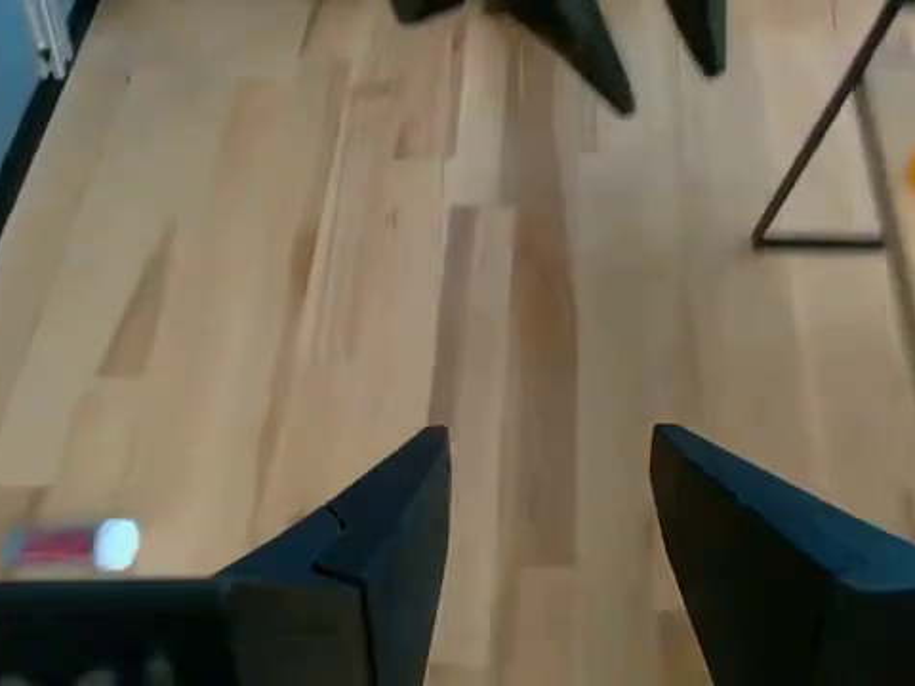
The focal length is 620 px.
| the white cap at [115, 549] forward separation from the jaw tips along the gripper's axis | 175 millimeters. |
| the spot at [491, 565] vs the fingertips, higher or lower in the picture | Lower. |
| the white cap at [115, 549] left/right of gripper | Left. |
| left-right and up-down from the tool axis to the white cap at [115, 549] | 221 millimeters left, 165 millimeters down. |
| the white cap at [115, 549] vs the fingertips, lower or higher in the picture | Lower. |
